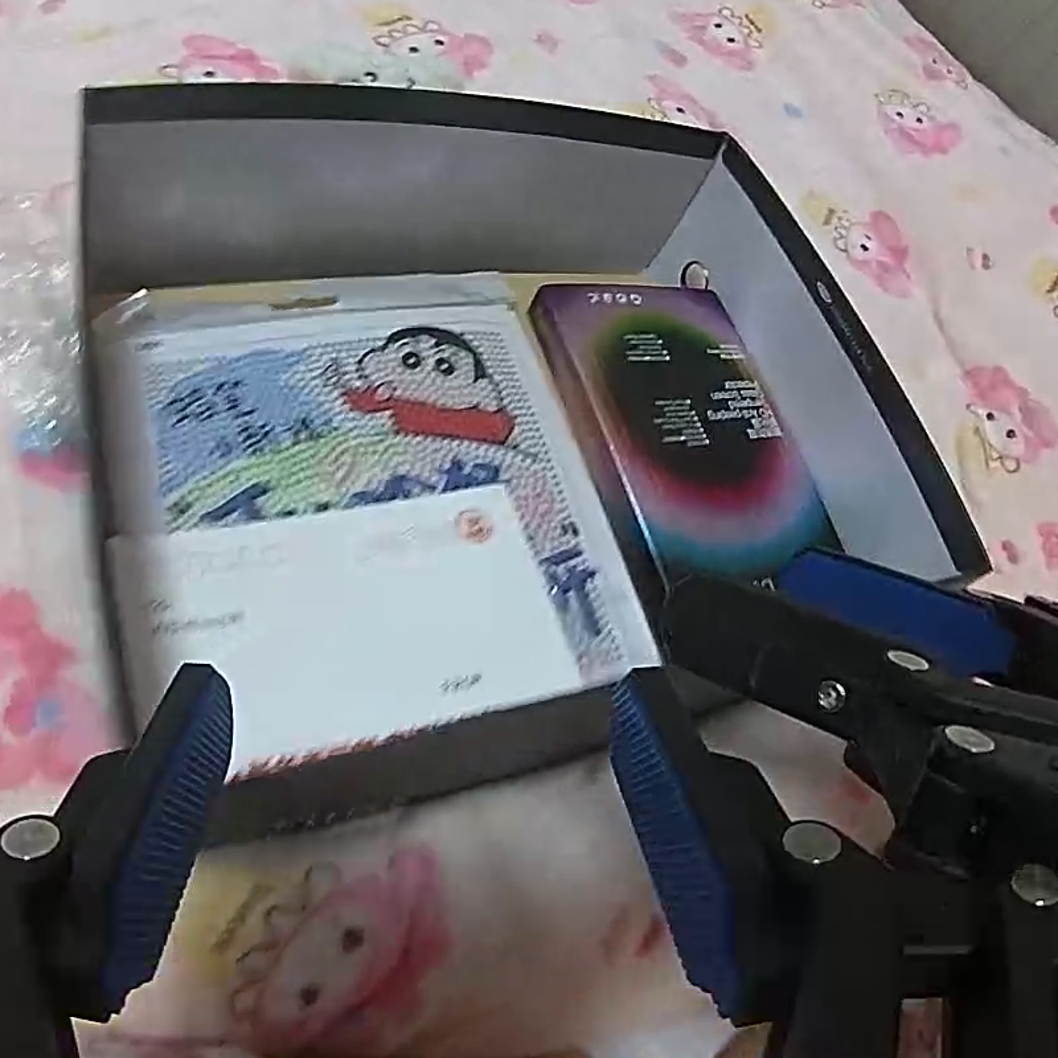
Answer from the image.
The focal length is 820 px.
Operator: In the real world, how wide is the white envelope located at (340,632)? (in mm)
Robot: 76 mm
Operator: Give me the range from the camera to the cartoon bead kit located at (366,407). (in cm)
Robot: 29.0 cm
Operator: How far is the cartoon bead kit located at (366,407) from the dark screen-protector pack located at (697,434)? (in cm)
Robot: 14.0 cm
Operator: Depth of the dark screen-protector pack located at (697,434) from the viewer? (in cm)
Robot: 32.7 cm
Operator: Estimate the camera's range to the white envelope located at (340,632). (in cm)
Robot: 24.7 cm
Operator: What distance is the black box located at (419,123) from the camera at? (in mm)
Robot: 304 mm
